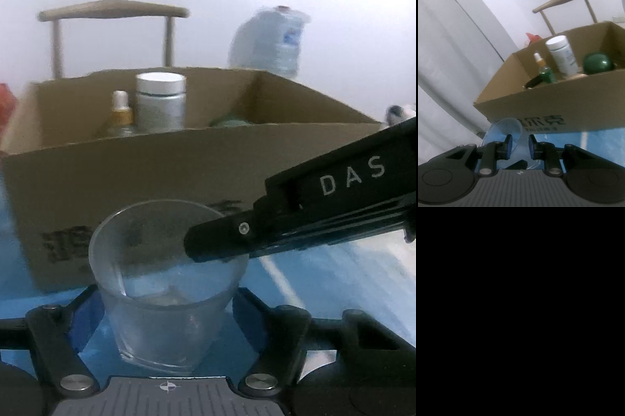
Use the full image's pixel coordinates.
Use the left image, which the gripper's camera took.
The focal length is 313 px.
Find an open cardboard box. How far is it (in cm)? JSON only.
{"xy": [127, 177], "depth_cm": 17.5}
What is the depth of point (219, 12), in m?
1.39
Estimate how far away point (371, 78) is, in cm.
174.8
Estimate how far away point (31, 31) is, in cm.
126.0
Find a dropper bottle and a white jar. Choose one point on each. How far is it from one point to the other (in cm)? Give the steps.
Dropper bottle: pixel (120, 112), depth ≈ 29.3 cm
White jar: pixel (161, 100), depth ≈ 31.2 cm
Difference in the image plane ≈ 4.4 cm
Depth difference = 31.2 - 29.3 = 1.9 cm
Straight-line distance = √(difference in the image plane² + depth difference²) = √(4.4² + 1.9²) = 4.8 cm
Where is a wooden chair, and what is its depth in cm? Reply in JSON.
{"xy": [115, 14], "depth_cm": 79.2}
